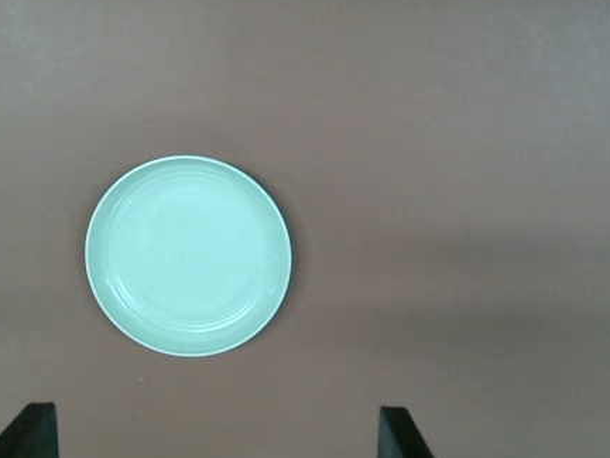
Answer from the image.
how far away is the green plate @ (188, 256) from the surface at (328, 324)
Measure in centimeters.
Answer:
roughly 15.8cm
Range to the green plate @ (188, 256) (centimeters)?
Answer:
About 53.8cm.
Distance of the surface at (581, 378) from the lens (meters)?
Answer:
It's about 0.592m away.
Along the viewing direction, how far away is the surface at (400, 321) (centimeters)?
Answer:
Depth: 56.9cm.
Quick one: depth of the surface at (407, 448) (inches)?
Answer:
The camera is 5.0in from the surface at (407, 448).
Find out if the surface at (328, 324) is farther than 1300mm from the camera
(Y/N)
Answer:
N.
